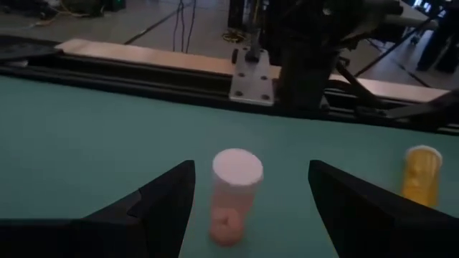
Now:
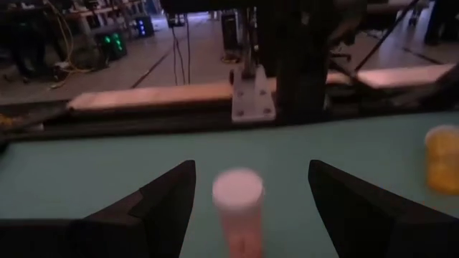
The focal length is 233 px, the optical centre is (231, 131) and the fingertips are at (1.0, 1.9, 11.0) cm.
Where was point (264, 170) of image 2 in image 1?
[255, 153]
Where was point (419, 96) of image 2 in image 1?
[410, 113]
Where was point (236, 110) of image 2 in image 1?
[234, 90]
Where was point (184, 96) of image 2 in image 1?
[182, 64]
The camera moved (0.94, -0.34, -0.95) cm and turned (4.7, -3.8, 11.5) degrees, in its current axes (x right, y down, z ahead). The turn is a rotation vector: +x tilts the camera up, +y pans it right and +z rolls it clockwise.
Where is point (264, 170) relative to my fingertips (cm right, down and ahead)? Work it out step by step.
In image 1: (255, 153)
Lens distortion: small
Without the rotation = (255, 153) rotated by (-4.7, 3.8, -11.5) degrees = (277, 166)
Shift in x = 277 - 264 = 13 px
Pixels from centre = 277 - 231 = 46 px
Depth = (focal length * move right - pixels from centre * move ahead) / shift = (233 * 0.94 - 46 * (-0.95)) / 13 = (219.02 - (-43.7)) / 13 = 262.72 / 13 = 20.2 cm
Right of the camera = (x - centre x) * depth / focal length = (264 - 231) * 20.2 / 233 = 2.9 cm
Down from the camera = (y - centre y) * depth / focal length = (170 - 131) * 20.2 / 233 = 3.4 cm
Offset = (right, down, depth) - fingertips = (2.9, 3.4, 20.2) - (1.0, 1.9, 11.0) = (1.9, 1.5, 9.2) cm
Is that point where the fingertips would close? no
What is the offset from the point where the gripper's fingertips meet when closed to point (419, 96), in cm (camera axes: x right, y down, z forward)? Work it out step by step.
In image 1: (410, 113)
Lens distortion: small
Without the rotation = (410, 113) rotated by (-4.7, 3.8, -11.5) degrees = (428, 93)
Shift in x = 428 - 419 = 9 px, too small to triangulate
Estimated depth: about 26.3 cm
Right of the camera: about 21.5 cm
Down from the camera: about -4.0 cm
Offset = (right, down, depth) - fingertips = (21.5, -4.0, 26.3) - (1.0, 1.9, 11.0) = (20.5, -5.9, 15.3) cm
Is that point where the fingertips would close? no
